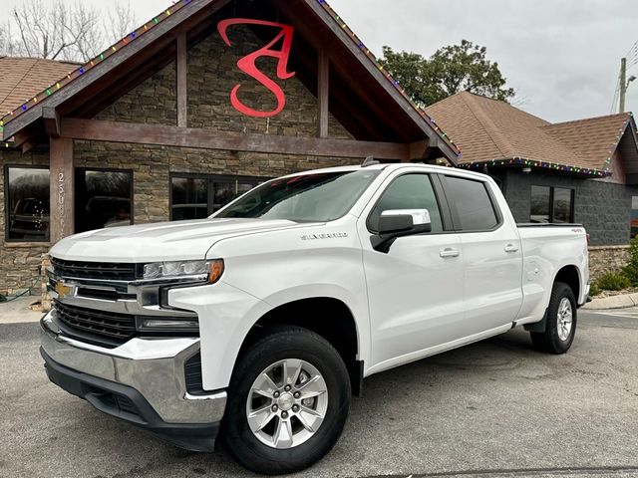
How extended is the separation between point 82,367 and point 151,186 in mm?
8347

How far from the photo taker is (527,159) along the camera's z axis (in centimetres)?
1180

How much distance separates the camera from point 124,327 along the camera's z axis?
8.46 feet

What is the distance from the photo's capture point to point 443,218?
4043mm

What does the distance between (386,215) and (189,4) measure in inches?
247

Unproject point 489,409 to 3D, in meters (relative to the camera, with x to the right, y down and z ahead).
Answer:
(1.34, 1.34, 3.87)

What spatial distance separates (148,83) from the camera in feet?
34.6

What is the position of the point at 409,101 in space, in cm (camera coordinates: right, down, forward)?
(165, -252, 900)

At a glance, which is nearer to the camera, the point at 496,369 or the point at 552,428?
the point at 552,428

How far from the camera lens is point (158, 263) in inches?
99.6

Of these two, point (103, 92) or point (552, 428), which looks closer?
point (552, 428)

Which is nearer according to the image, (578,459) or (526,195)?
(578,459)

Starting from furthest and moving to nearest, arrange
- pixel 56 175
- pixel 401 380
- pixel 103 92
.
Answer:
pixel 103 92
pixel 56 175
pixel 401 380

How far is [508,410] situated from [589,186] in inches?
506

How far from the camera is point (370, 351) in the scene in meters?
3.26

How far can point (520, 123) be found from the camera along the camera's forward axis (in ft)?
51.6

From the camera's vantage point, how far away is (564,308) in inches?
218

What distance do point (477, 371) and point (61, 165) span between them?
6765mm

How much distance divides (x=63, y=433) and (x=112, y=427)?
319 mm

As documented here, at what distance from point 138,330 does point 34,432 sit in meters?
1.65

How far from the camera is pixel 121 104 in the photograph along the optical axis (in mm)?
10336

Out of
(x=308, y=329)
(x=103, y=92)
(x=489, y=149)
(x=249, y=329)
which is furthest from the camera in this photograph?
(x=489, y=149)

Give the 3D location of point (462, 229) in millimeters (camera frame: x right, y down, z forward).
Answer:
(1210, -80, 4164)
